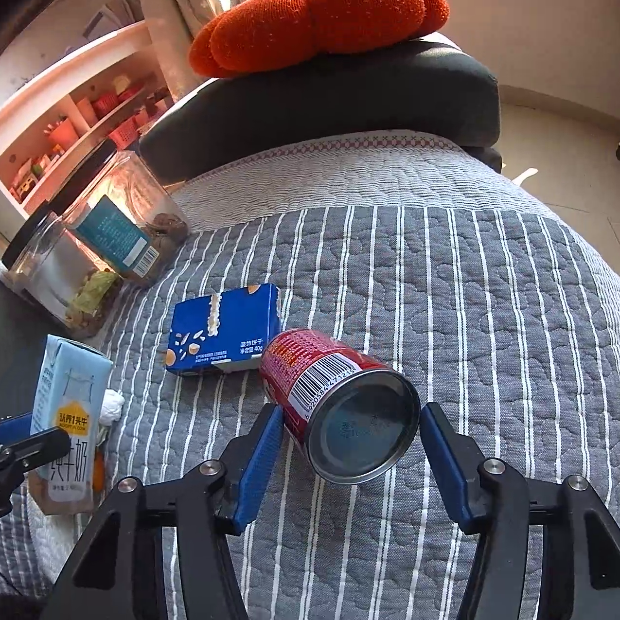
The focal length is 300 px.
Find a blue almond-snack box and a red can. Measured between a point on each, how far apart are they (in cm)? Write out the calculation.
Blue almond-snack box: pixel (224, 332), depth ≈ 19.8 cm
Red can: pixel (351, 411), depth ≈ 10.9 cm
Offset across the image ≈ 9.5 cm
Depth offset = 19.8 - 10.9 = 8.9 cm
Total distance = √(offset across the image² + depth offset²) = √(9.5² + 8.9²) = 13.0 cm
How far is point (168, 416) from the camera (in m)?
0.205
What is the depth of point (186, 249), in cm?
28.7
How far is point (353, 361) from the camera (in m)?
0.113
